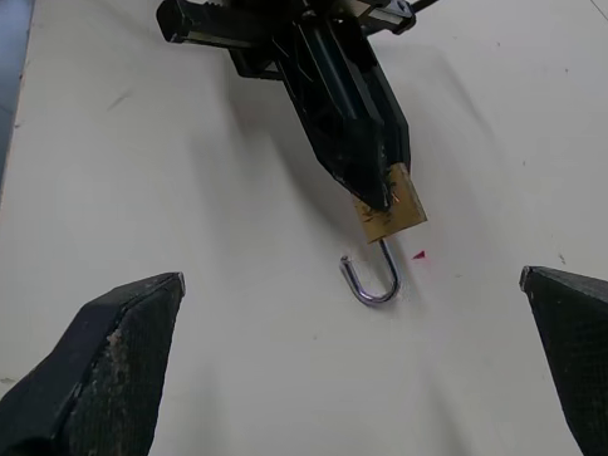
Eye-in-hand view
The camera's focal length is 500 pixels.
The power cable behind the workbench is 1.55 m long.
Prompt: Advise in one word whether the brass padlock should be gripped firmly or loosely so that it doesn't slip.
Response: Firmly

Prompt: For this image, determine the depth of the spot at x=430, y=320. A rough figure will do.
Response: about 0.20 meters

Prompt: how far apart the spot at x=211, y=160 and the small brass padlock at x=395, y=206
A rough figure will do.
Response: about 0.09 meters

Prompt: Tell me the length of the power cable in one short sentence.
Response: The power cable is 1.55 m long.

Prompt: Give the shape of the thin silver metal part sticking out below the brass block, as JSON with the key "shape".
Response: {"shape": "hook"}

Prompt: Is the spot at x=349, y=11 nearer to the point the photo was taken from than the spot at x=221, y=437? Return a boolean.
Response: false

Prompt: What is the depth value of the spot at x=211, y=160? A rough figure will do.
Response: about 0.22 meters

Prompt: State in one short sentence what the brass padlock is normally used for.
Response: It is used to lock things shut, such as gates or lockers.

